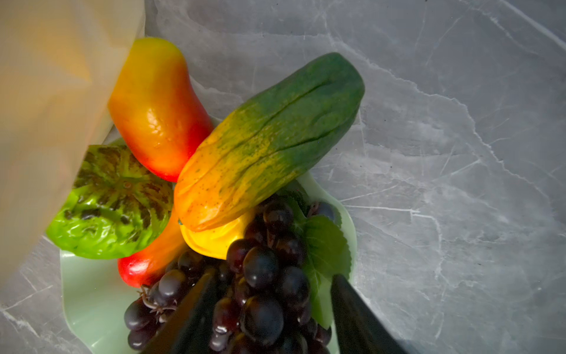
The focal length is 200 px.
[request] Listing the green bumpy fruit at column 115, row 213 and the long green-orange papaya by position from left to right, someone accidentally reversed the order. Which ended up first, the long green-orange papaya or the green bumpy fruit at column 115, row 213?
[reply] the long green-orange papaya
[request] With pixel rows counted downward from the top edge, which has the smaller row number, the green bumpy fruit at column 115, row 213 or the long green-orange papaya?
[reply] the long green-orange papaya
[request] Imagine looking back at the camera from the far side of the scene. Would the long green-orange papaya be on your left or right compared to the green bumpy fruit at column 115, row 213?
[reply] left
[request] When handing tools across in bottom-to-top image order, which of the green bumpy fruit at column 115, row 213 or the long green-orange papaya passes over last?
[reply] the long green-orange papaya
